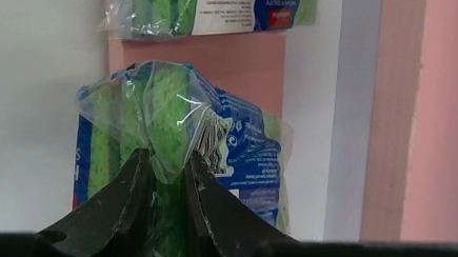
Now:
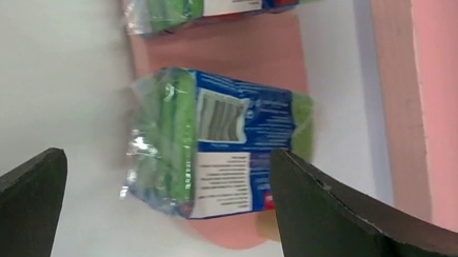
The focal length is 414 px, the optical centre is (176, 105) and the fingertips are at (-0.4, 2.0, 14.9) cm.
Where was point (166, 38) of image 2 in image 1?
[146, 40]
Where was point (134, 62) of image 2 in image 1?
[106, 59]
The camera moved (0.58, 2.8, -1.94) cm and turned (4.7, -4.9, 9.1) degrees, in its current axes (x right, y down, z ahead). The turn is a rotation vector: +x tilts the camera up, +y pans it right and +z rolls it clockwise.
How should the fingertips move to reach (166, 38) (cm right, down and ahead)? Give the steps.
Same point in image 1: (146, 40)
Lens distortion: small
Corrected for the turn = (146, 40) rotated by (-4.7, 4.9, -9.1) degrees = (174, 77)
Shift in y = 77 - 38 = 39 px
Pixels from centre = 77 - 105 = -28 px
Depth = (focal length × move down - pixels from centre × move ahead) / shift = (414 × 2.8 - (-28) × (-1.94)) / 39 = (1159.2 - 54.32) / 39 = 1104.88 / 39 = 28.3 cm
Right of the camera = (x - centre x) × depth / focal length = (166 - 176) × 28.3 / 414 = -0.7 cm
Down from the camera = (y - centre y) × depth / focal length = (38 - 105) × 28.3 / 414 = -4.6 cm
Offset = (right, down, depth) - fingertips = (-0.7, -4.6, 28.3) - (-0.4, 2.0, 14.9) = (-0.3, -6.6, 13.4) cm
Would the fingertips close on that exact spot? no
